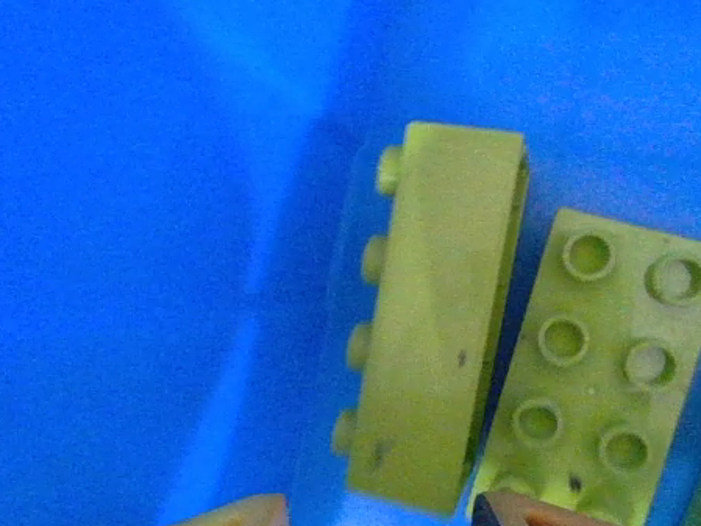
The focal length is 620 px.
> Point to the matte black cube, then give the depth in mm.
Not visible
> Is the spot at pixel (5, 501) nearer to the camera than the spot at pixel (408, 334), or the other way round?
The spot at pixel (5, 501)
> Locate a flat lime-green eight-stud brick and estimate the distance from the camera (mm).
(601, 373), 110 mm
